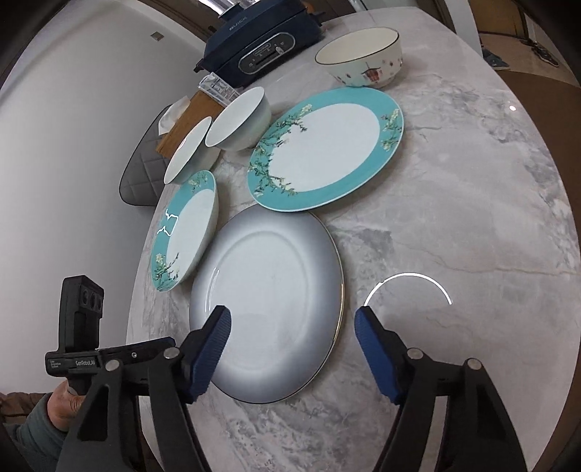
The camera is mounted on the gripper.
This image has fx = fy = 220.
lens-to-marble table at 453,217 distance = 13.1 centimetres.
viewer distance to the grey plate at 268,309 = 20.2 centimetres.
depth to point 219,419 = 19.3 centimetres.
